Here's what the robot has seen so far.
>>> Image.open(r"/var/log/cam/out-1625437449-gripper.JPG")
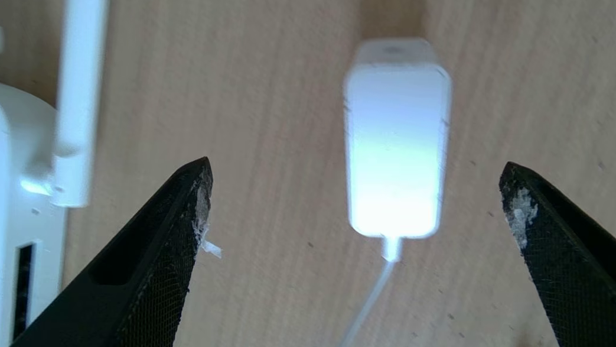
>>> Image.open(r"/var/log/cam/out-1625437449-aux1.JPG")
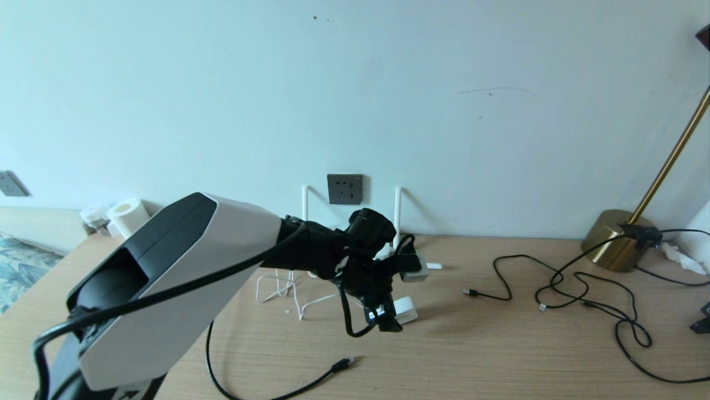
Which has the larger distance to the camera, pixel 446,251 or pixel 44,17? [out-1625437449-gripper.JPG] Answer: pixel 44,17
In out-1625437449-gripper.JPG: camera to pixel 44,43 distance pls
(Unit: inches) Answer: 9.0
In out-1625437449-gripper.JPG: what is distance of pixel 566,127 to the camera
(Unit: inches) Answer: 6.9
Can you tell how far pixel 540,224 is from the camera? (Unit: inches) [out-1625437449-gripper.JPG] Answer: 3.7
